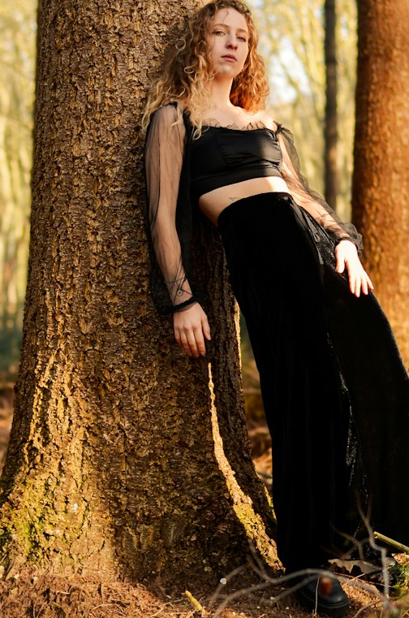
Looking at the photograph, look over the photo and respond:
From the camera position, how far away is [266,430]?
6852 millimetres

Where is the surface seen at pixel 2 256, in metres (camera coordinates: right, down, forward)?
(-5.53, -1.45, 28.25)

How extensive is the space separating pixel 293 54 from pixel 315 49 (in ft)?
2.04

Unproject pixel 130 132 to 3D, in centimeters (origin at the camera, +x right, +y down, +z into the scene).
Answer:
(-27, -65, 375)

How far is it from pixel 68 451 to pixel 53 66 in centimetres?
142

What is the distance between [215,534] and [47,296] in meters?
1.07

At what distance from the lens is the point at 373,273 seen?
6.61 metres

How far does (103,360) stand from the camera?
148 inches

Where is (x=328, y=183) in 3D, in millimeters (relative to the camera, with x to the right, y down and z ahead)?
(1713, -1731, 14176)

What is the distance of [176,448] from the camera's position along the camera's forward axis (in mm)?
3802

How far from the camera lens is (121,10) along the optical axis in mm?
3725

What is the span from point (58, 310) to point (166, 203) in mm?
583

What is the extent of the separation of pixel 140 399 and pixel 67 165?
2.95 feet

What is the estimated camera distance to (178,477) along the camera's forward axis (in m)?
3.80

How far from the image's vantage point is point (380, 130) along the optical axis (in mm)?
6593

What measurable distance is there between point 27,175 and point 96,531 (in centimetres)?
2595

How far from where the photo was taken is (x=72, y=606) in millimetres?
3506

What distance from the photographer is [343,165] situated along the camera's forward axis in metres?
24.1
